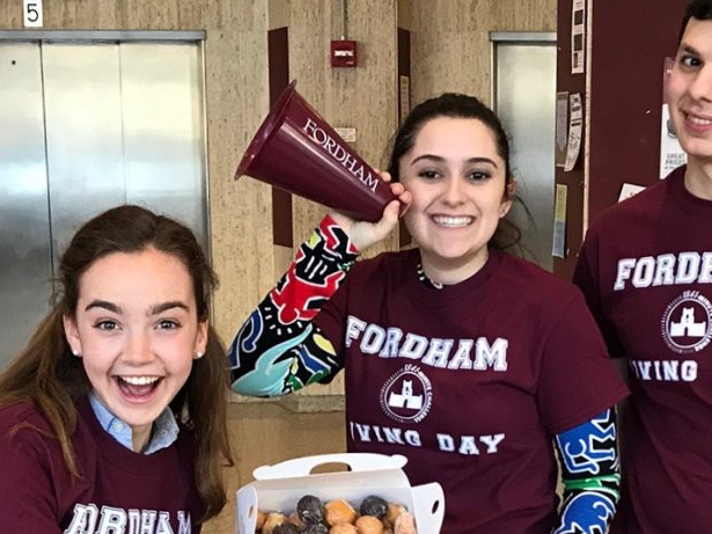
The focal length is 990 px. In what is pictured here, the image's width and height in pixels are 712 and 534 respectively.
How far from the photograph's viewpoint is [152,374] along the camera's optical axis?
4.92 feet

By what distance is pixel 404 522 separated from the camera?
1.41 m

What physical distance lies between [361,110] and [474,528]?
159 inches

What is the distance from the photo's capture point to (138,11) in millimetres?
5795

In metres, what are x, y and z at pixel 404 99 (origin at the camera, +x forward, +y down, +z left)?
(5.64, -0.95, -0.28)

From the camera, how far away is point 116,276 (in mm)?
1495

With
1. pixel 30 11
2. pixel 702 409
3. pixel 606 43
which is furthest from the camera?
pixel 30 11

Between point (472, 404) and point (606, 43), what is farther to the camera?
point (606, 43)

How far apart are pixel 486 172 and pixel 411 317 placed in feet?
0.90

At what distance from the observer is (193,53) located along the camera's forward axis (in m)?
5.90

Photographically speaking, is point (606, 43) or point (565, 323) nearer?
point (565, 323)

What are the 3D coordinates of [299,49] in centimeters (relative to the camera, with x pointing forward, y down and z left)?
(540, -118, 30)

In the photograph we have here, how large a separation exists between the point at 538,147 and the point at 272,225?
1731 millimetres

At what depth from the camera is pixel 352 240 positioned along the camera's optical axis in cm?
170

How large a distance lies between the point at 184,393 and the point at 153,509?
0.22 metres

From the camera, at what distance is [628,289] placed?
5.26ft

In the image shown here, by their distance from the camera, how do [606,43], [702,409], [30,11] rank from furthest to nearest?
[30,11] > [606,43] > [702,409]

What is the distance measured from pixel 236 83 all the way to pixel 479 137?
172 inches

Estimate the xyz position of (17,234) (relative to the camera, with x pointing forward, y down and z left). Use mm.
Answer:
(6038, -193, 2013)

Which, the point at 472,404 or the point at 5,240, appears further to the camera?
the point at 5,240

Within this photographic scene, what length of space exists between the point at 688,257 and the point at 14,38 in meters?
5.13

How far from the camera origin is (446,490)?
157cm

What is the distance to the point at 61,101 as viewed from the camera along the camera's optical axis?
233 inches
